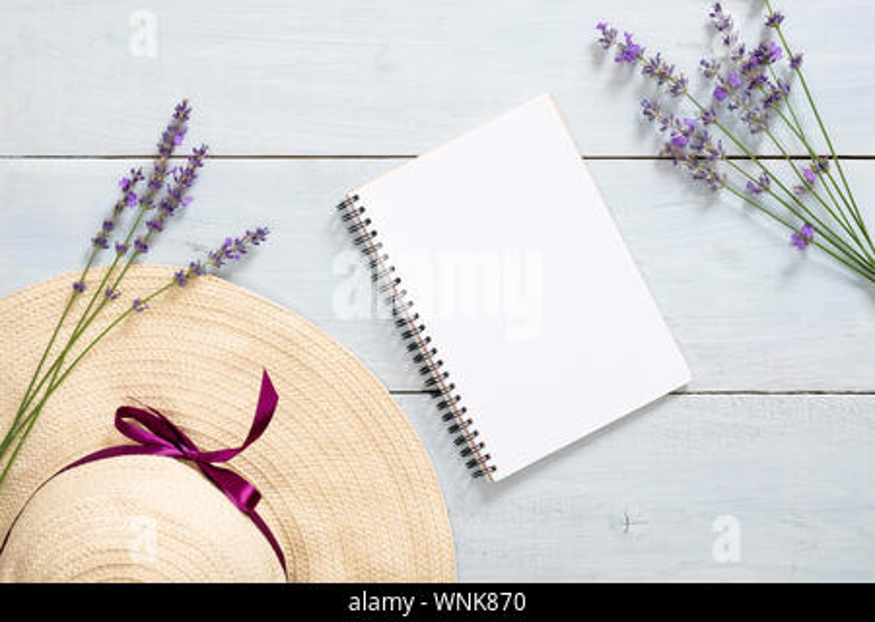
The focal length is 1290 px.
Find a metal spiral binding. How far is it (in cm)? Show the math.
Location: (417, 339)
Opposite edges: (347, 197), (490, 479)
Size in the image = sqrt((490 - 347)^2 + (479 - 197)^2) = 316 px
True size ≈ 20.7 cm
Distance from the camera = focal length * true size / size in the image = 1290 * 20.7 / 316 = 84.5 cm
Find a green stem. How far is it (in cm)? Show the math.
Location: (57, 331)
Opposite edges: (14, 422), (96, 249)
Size in the image = sqrt((96 - 14)^2 + (422 - 249)^2) = 191 px
True size ≈ 12.2 cm
Distance from the camera = focal length * true size / size in the image = 1290 * 12.2 / 191 = 82.4 cm
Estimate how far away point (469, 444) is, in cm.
84.5
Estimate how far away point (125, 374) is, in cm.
82.1
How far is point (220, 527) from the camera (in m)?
0.74
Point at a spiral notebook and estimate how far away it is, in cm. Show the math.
Location: (514, 290)
Opposite edges: (440, 146), (584, 434)
Size in the image = sqrt((584 - 440)^2 + (434 - 146)^2) = 322 px
True size ≈ 21.0 cm
Distance from the camera = focal length * true size / size in the image = 1290 * 21.0 / 322 = 84.1 cm
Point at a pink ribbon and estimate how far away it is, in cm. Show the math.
Location: (185, 449)
Opposite edges: (115, 424), (259, 492)
Size in the image = sqrt((259 - 115)^2 + (492 - 424)^2) = 159 px
True size ≈ 9.9 cm
Distance from the camera = focal length * true size / size in the image = 1290 * 9.9 / 159 = 80.3 cm
